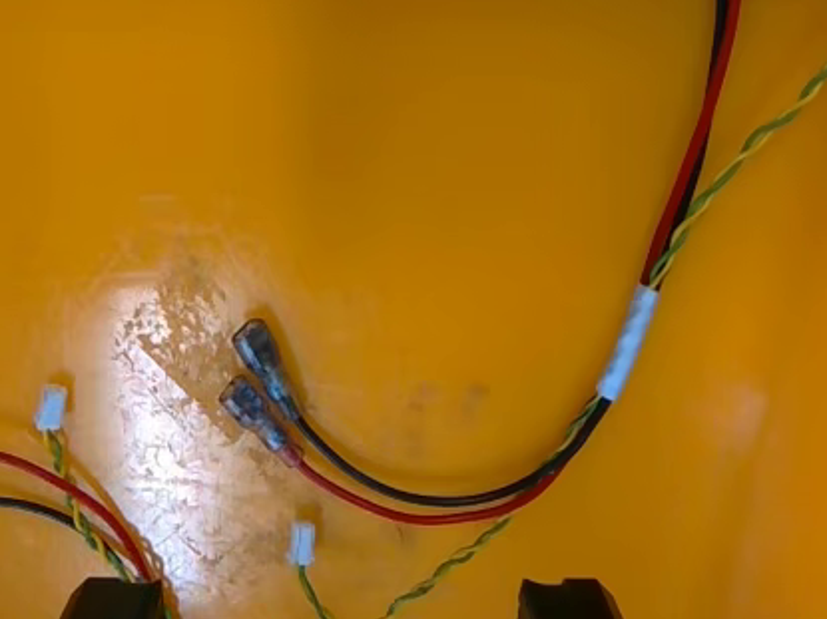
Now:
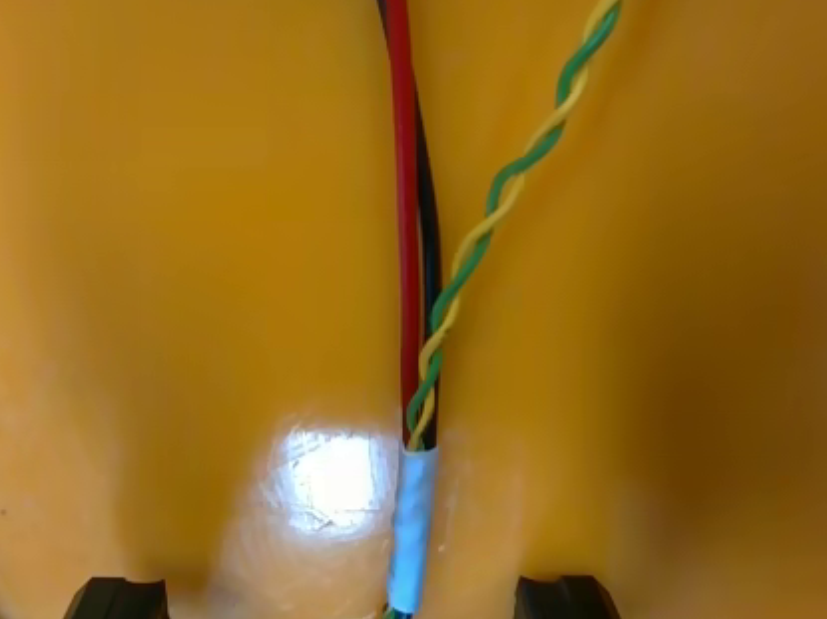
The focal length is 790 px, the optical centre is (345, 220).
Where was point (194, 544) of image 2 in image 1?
[476, 344]
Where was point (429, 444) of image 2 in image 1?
[658, 289]
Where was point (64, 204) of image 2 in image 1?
[492, 105]
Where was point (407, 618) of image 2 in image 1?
[607, 405]
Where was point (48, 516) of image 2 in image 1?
[383, 310]
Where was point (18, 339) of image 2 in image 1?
[422, 184]
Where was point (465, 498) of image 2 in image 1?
[658, 333]
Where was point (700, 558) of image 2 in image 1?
[778, 392]
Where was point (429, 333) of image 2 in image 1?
[680, 222]
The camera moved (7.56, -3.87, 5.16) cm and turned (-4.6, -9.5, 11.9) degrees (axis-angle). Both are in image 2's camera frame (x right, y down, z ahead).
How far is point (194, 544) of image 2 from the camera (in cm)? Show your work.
In image 1: (476, 344)
Lens distortion: small
With the camera's turn undone = (476, 344) rotated by (4.6, 9.5, -11.9) degrees = (631, 240)
Shift in x = 631 − 194 = 437 px
Pixels from centre = 631 − 345 = 286 px
Depth = (focal length × move right − pixels from centre × move ahead) ÷ shift = (790 × 7.56 − 286 × 5.16) ÷ 437 = (5972.4 − 1475.76) ÷ 437 = 4496.64 ÷ 437 = 10.3 cm
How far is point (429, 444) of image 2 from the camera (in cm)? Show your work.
In image 1: (658, 289)
Lens distortion: small
With the camera's turn undone = (658, 289) rotated by (4.6, 9.5, -11.9) degrees = (822, 143)
Shift in x = 822 − 429 = 393 px
Pixels from centre = 822 − 345 = 477 px
Depth = (focal length × move right − pixels from centre × move ahead) ÷ shift = (790 × 7.56 − 477 × 5.16) ÷ 393 = (5972.4 − 2461.32) ÷ 393 = 3511.08 ÷ 393 = 8.9 cm
